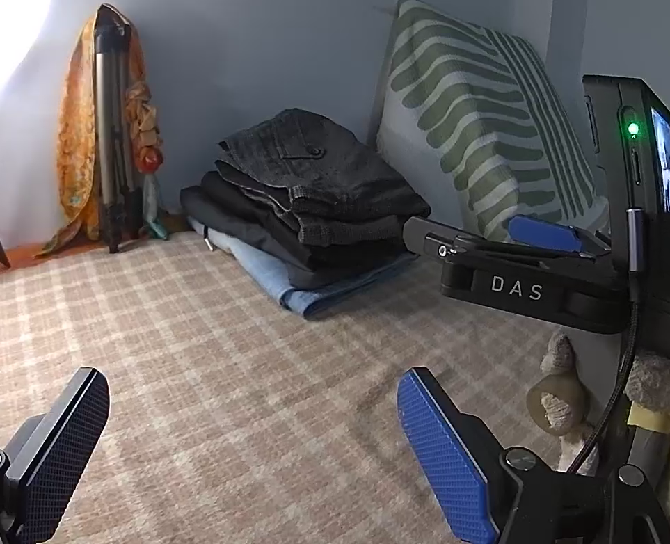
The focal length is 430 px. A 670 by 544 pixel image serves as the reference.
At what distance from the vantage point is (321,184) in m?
0.44

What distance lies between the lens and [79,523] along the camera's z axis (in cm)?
19.0

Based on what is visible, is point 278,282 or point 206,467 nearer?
point 206,467

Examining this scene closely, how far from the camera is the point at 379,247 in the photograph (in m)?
0.46

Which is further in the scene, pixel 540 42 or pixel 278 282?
pixel 540 42

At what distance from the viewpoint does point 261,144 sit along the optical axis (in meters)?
0.50

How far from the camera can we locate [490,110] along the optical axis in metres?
0.67

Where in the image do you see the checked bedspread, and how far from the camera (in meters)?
(193, 386), 0.318 meters

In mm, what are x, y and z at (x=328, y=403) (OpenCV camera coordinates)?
(-3, 102, 328)

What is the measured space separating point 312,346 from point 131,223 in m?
0.28

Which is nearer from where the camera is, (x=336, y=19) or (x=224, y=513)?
(x=224, y=513)

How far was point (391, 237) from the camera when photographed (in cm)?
44.8

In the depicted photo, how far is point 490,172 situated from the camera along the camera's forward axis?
644 millimetres

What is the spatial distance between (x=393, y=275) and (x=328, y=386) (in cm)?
20.9

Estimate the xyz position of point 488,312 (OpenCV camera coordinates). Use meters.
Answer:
(0.183, 0.047, 0.487)

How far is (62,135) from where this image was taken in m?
0.40

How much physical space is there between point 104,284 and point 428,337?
34.1 centimetres

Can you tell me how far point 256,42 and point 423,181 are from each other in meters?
0.36
